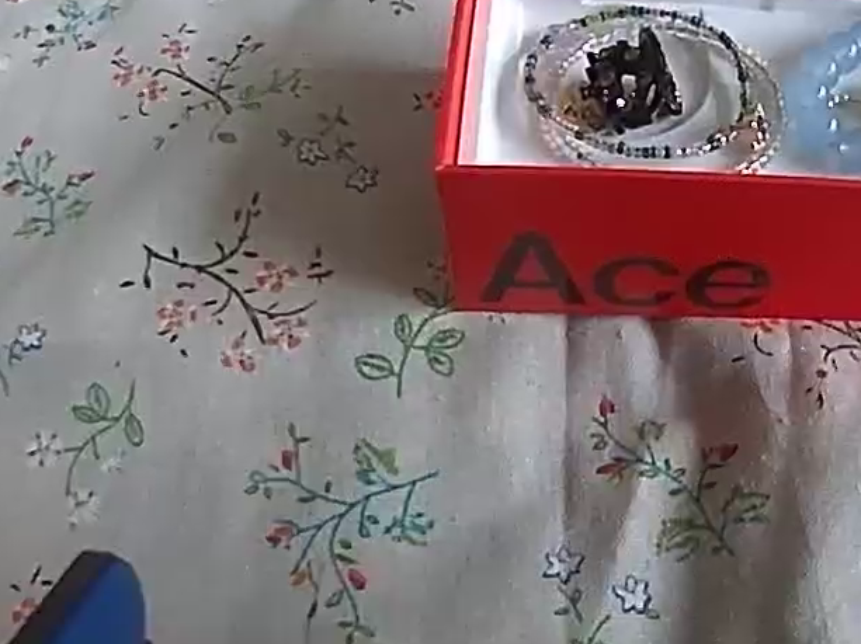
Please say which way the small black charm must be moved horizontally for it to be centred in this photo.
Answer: Left
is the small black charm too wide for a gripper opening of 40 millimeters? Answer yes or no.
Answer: No
